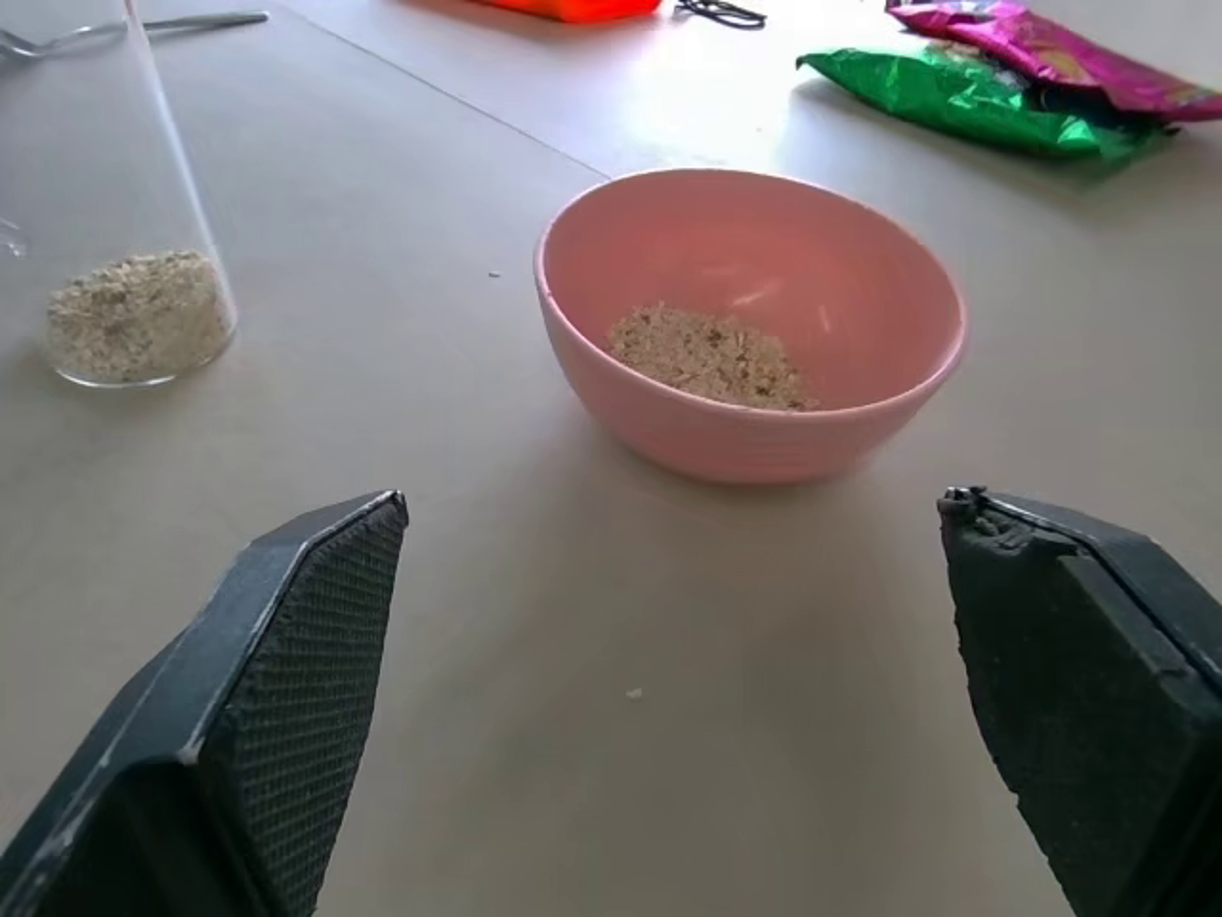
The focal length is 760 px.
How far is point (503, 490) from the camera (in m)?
0.233
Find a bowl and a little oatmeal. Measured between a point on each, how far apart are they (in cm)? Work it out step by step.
Bowl: pixel (743, 434), depth: about 19.0 cm
Little oatmeal: pixel (134, 310), depth: about 24.6 cm
Gap across the image: about 19.7 cm
Depth gap = 24.6 - 19.0 = 5.6 cm
Distance = sqrt(gap across the image^2 + depth gap^2) = sqrt(19.7^2 + 5.6^2) = 20.5 cm
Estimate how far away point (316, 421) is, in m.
0.249
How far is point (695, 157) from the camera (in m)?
0.402
